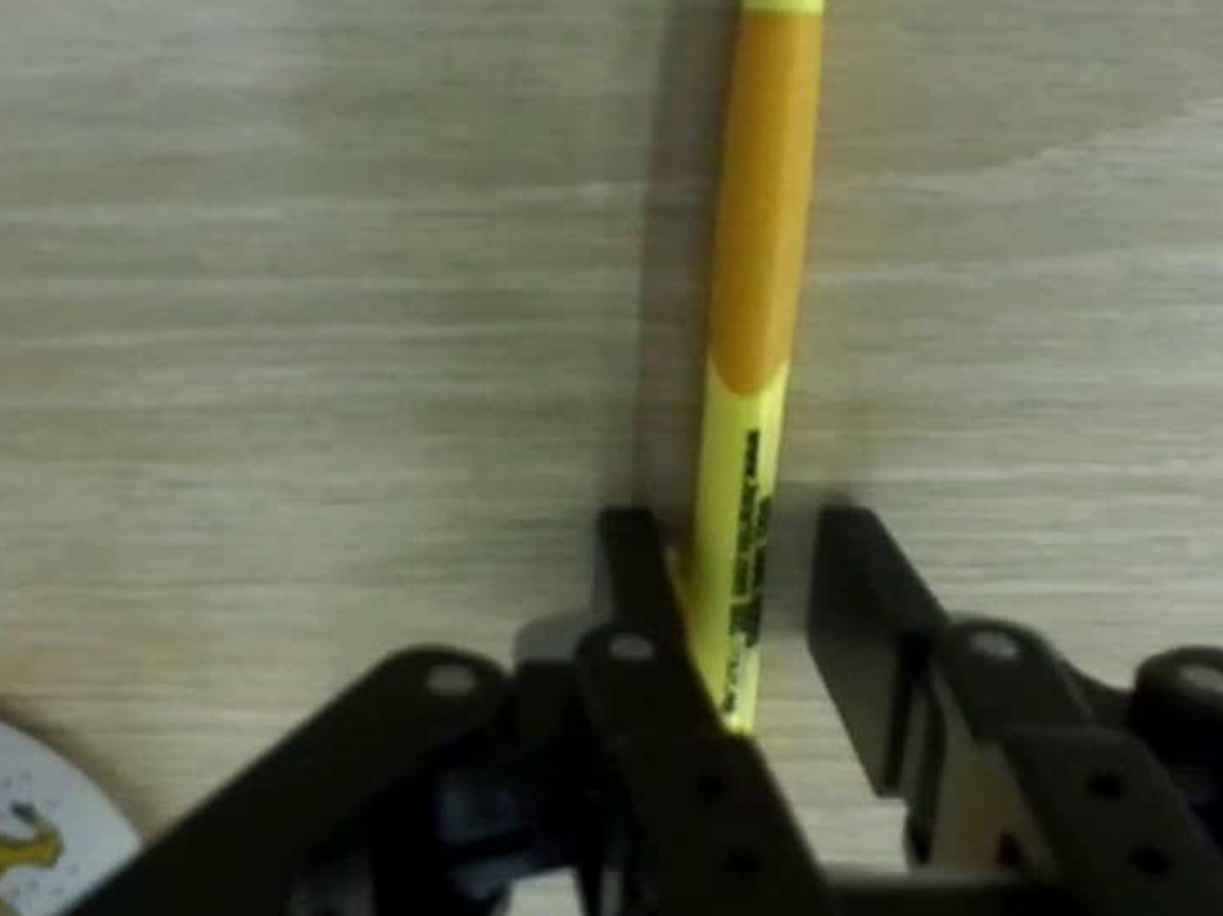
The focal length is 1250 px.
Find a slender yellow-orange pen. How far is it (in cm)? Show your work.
Location: (764, 263)
Endpoints: (709, 289), (797, 298)
Size in pixels = sqrt((797 - 709)^2 + (298 - 289)^2) = 88 px
Physical size ≈ 1.1 cm
Distance from the camera = focal length * physical size / size in pixels = 1250 * 1.1 / 88 = 15.6 cm
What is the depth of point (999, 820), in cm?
10.1
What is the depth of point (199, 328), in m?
0.158
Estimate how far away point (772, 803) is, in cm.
9.6
